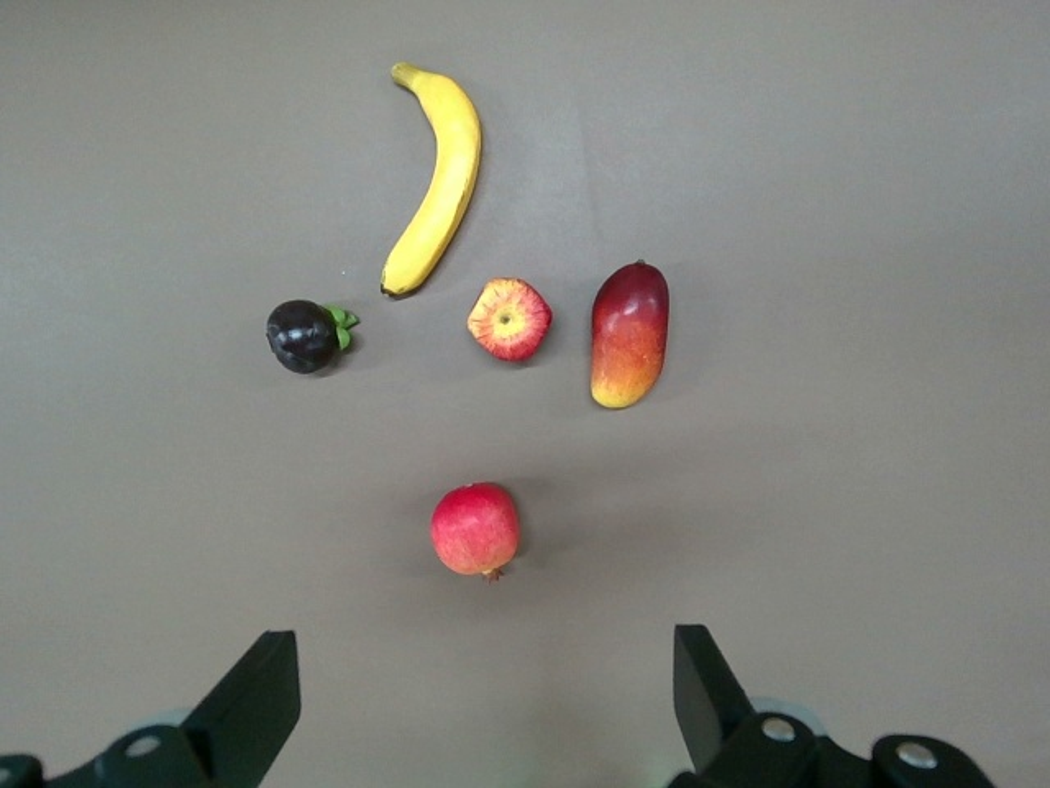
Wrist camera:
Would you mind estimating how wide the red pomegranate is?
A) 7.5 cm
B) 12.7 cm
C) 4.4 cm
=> A
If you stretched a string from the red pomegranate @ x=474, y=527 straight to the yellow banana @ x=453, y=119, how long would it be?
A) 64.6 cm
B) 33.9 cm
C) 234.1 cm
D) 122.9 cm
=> B
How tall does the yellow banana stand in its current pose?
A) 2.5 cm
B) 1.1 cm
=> A
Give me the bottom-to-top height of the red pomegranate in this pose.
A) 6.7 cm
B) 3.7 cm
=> A
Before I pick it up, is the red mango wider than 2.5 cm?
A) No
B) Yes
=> B
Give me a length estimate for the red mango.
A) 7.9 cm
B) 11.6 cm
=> B
